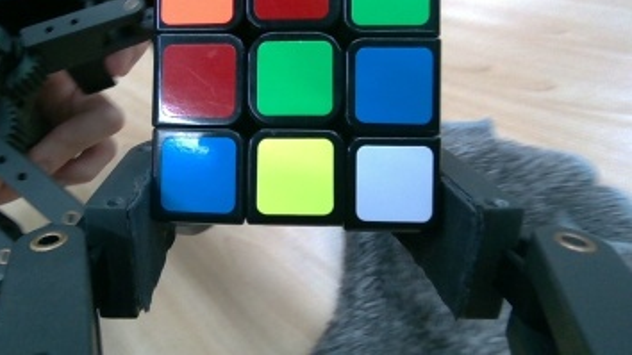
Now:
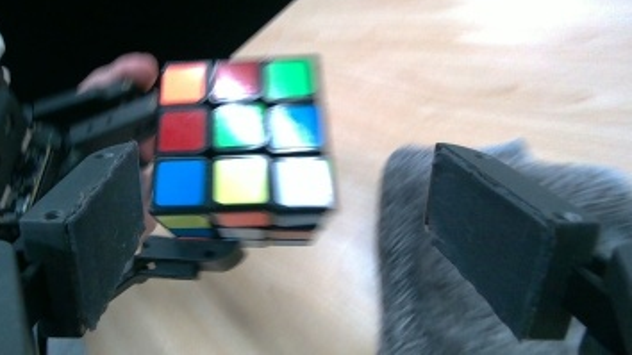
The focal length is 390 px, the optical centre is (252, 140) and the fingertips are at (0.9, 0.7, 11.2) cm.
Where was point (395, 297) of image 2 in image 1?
[359, 257]
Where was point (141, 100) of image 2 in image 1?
out of view
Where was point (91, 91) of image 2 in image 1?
out of view
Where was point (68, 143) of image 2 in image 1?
[20, 46]
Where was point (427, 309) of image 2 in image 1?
[393, 272]
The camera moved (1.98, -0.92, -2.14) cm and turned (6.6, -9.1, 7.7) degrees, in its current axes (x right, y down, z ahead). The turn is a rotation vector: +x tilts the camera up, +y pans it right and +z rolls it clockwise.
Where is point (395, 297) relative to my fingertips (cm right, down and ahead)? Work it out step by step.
Match in image 1: (359, 257)
Lens distortion: small
With the camera's turn undone = (359, 257) rotated by (-6.6, 9.1, -7.7) degrees = (455, 295)
Shift in x = 455 − 395 = 60 px
Pixels from centre = 455 − 252 = 203 px
Depth = (focal length × move right − pixels from centre × move ahead) / shift = (390 × 1.98 − 203 × (-2.14)) / 60 = (772.2 − (-434.42)) / 60 = 1206.62 / 60 = 20.1 cm
Right of the camera = (x − centre x) × depth / focal length = (395 − 252) × 20.1 / 390 = 7.4 cm
Down from the camera = (y − centre y) × depth / focal length = (297 − 140) × 20.1 / 390 = 8.1 cm
Offset = (right, down, depth) − fingertips = (7.4, 8.1, 20.1) − (0.9, 0.7, 11.2) = (6.5, 7.4, 8.9) cm
Between the fingers? no
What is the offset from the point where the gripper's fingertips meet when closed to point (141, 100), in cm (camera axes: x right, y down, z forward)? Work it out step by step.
Match in image 1: out of view, so can't triangulate
Depth ≈ 19.6 cm
Right of the camera = (x − centre x) × depth / focal length = (141 − 252) × 19.6 / 390 = -5.6 cm
Down from the camera = (y − centre y) × depth / focal length = (100 − 140) × 19.6 / 390 = -2.0 cm
Offset = (right, down, depth) − fingertips = (-5.6, -2.0, 19.6) − (0.9, 0.7, 11.2) = (-6.5, -2.7, 8.4) cm
Between the fingers? no
